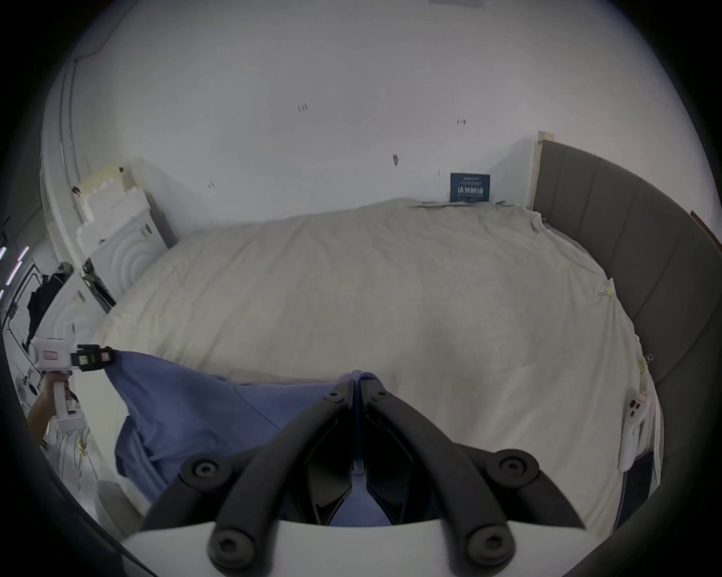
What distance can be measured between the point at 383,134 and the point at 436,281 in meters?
0.65

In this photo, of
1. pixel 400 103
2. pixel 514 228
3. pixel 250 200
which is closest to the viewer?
pixel 514 228

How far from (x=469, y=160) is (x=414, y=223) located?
408 mm

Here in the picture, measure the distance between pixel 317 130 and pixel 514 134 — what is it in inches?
31.74

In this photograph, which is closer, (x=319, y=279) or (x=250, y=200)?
(x=319, y=279)

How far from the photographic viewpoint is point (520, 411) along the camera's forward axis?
0.684ft

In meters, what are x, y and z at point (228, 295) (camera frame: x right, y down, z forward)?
(-0.362, 0.016, 0.513)

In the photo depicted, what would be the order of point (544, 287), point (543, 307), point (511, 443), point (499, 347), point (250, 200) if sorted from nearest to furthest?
point (511, 443), point (499, 347), point (543, 307), point (544, 287), point (250, 200)

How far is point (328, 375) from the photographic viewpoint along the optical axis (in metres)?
0.32

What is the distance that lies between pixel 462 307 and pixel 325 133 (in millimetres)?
818

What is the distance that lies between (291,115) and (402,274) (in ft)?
2.65

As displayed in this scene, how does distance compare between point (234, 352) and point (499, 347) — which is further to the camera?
point (234, 352)

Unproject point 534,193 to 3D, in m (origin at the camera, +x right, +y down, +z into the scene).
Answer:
(0.694, -0.386, 0.617)

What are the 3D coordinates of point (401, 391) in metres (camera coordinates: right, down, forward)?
(0.057, 0.145, 0.277)

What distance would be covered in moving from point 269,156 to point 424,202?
0.72 metres

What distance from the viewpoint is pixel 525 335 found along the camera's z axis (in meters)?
0.29

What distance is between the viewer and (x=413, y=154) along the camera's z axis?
2.376 ft

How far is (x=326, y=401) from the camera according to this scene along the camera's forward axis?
0.272 feet

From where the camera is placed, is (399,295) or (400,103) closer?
(399,295)

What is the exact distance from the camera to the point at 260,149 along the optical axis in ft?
2.52

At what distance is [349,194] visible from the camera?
2.891ft

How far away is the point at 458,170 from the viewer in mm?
729

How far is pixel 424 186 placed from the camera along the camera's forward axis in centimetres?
80.5
